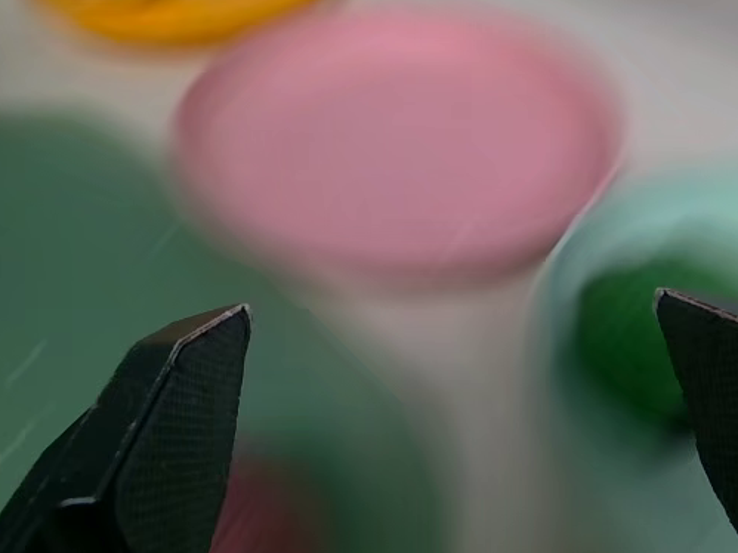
Tell which is farther away: pixel 553,198 or pixel 712,439. Reply in plain English.
Pixel 553,198 is the farther one.
Which has more distance from the camera: pixel 222,399 or pixel 369,349? Reply in plain English.
Pixel 369,349 sits farther back.
12 centimetres — is pixel 24,522 closer than that to the camera? True or false?
True.
I need the actual distance from pixel 315,297 to pixel 712,439, not the on-screen one. Answer in centimetres. Reply in plain English.
Straight line: 15.0 centimetres.
Find the depth of pixel 315,297. Answer in centimetres. Reply in plain English.
About 21.4 centimetres from the camera.
Please compute the straight-line distance between pixel 24,522 and pixel 553,198. Answer in centimetres. Reply in plain English.
The distance is about 21.0 centimetres.
Work out how far pixel 169,524 is from pixel 222,399. Answer in centimetres. Reply in plain English.
It's about 2.2 centimetres.
